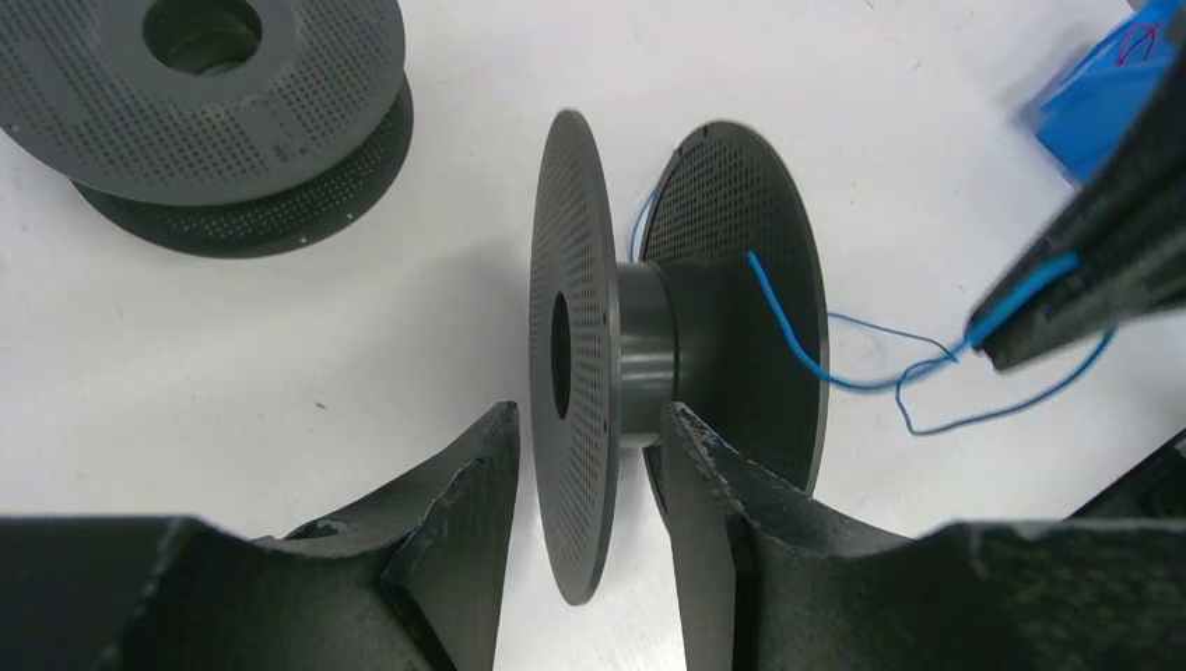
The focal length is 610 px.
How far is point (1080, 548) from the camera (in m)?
0.032
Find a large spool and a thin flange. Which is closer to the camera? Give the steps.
Large spool: pixel (656, 334), depth ~ 23.4 cm
Thin flange: pixel (574, 262), depth ~ 20.6 cm
Depths: 20.6 < 23.4
Answer: thin flange
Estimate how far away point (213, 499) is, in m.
0.306
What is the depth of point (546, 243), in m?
0.248
